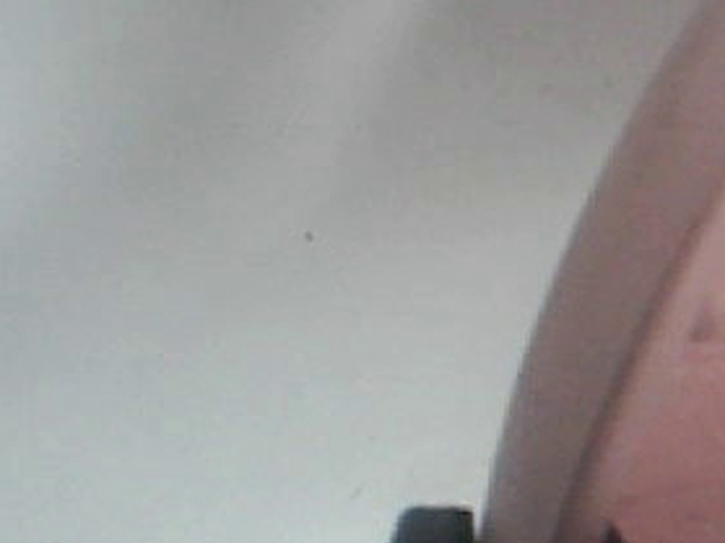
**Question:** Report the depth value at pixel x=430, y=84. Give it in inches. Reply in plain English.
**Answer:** The depth of pixel x=430, y=84 is 7.9 inches.

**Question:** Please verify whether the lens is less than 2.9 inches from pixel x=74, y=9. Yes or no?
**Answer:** No

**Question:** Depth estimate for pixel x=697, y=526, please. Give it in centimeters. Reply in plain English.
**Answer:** The range from the camera to pixel x=697, y=526 is 11.2 centimeters.

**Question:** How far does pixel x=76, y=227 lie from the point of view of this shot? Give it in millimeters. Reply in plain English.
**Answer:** The depth of pixel x=76, y=227 is 189 millimeters.

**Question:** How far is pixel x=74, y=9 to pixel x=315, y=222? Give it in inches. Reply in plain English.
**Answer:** In the real scene, pixel x=74, y=9 and pixel x=315, y=222 are separated by 1.9 inches, point to point.

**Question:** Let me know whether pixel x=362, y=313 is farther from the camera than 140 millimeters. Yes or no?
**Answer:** Yes

